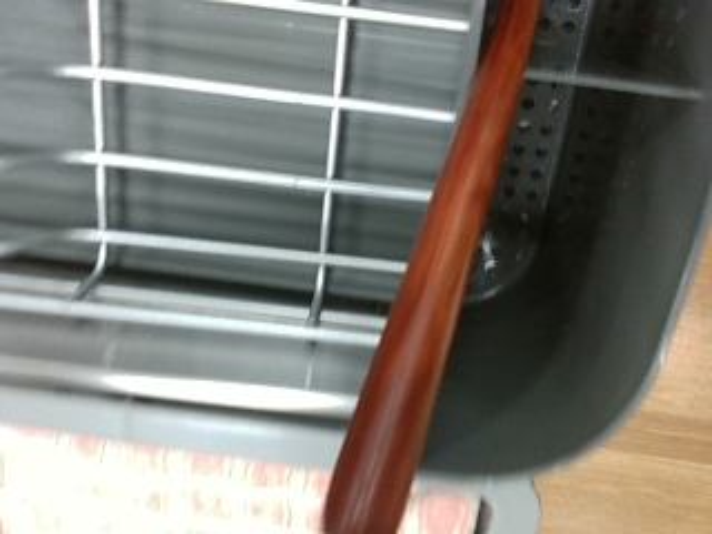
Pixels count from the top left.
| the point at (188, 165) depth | 0.249m |
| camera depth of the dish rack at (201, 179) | 0.268m |
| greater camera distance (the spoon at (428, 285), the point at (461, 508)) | the point at (461, 508) |
